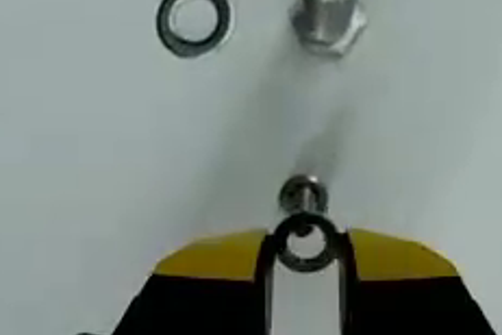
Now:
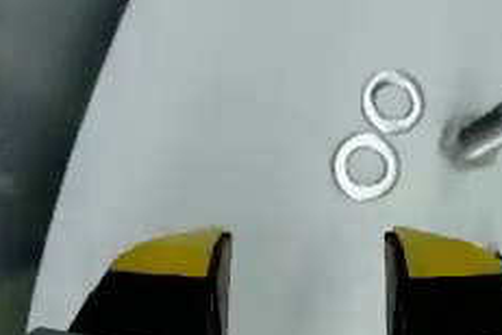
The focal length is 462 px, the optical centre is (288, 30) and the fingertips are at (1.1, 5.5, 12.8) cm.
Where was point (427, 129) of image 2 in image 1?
out of view
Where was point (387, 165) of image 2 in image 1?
[222, 20]
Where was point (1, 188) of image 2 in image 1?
out of view
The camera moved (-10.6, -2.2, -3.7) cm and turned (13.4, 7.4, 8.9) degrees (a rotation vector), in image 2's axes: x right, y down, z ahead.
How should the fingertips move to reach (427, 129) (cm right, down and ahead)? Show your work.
Same point in image 1: out of view, so can't triangulate
Estimated depth ≈ 24.6 cm
Right of the camera ≈ 7.7 cm
Down from the camera ≈ 5.5 cm
Offset = (right, down, depth) - fingertips = (7.7, 5.5, 24.6) - (1.1, 5.5, 12.8) = (6.6, 0.0, 11.8) cm
If I closed now, would that point be between the fingertips? no
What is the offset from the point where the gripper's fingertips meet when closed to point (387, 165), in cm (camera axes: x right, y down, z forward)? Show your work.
Same point in image 1: (222, 20)
Lens distortion: small
Corrected for the turn = (222, 20) rotated by (-13.4, -7.4, -8.9) degrees = (165, 146)
Disparity in x = 165 - 387 = -222 px
Pixels from centre = 165 - 288 = -123 px
Depth = (focal length * move right - pixels from centre * move ahead) / disparity = (462 * (-10.6) - (-123) * (-3.7)) / (-222) = (-4897.2 - 455.1) / (-222) = -5352.3 / (-222) = 24.1 cm
Right of the camera ≈ 5.4 cm
Down from the camera ≈ 7.4 cm
Offset = (right, down, depth) - fingertips = (5.4, 7.4, 24.1) - (1.1, 5.5, 12.8) = (4.3, 1.9, 11.3) cm
If I closed now, would that point be between the fingertips? no
